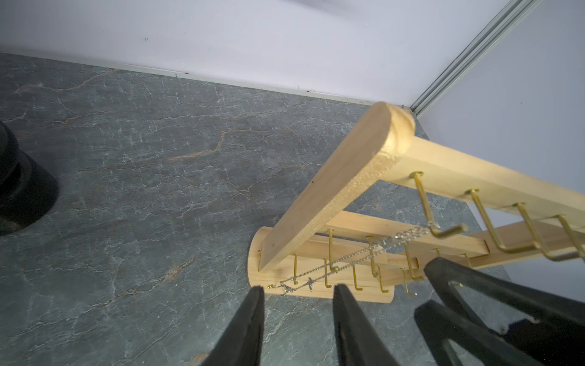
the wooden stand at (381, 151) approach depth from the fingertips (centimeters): 2.0
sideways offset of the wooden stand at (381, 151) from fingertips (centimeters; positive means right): +3.6
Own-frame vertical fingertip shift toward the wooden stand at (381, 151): up
